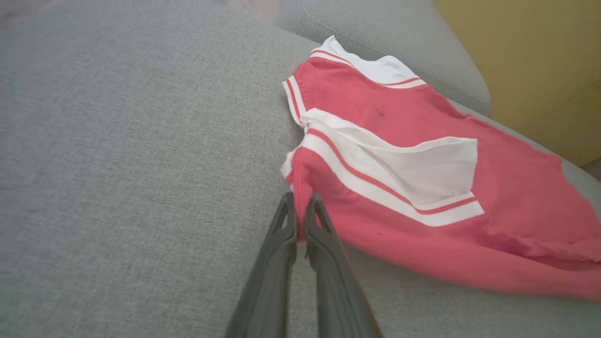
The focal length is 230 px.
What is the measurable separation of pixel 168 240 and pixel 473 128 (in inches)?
14.18

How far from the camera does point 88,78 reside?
0.157 m

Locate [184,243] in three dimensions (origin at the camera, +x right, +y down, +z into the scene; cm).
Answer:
(-6.1, 3.4, 12.1)

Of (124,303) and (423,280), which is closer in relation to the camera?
(124,303)

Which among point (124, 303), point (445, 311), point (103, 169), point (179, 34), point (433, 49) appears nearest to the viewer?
point (124, 303)

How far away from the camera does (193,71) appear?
18.9cm

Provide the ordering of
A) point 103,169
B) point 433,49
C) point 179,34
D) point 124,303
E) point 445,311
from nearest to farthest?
point 124,303 → point 103,169 → point 445,311 → point 179,34 → point 433,49

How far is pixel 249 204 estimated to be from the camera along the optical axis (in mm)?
142

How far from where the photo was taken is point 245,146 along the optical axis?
163 millimetres

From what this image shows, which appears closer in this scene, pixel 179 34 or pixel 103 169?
pixel 103 169

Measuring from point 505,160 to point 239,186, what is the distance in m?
0.318

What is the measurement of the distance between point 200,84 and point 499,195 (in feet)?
0.977

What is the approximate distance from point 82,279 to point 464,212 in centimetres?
22.9

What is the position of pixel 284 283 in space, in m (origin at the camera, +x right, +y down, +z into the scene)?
(-0.005, 0.029, 0.064)

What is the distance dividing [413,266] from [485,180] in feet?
0.547

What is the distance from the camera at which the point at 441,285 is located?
6.18 inches

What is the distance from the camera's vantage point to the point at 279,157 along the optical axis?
0.167 meters

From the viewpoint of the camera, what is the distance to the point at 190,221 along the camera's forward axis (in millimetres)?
127

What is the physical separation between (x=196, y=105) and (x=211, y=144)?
0.127 feet

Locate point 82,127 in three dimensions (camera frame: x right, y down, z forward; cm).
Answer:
(-13.4, -3.2, 13.6)

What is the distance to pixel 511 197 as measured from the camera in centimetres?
23.0

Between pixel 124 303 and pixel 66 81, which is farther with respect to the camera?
pixel 66 81

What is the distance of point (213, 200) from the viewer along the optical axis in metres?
0.137
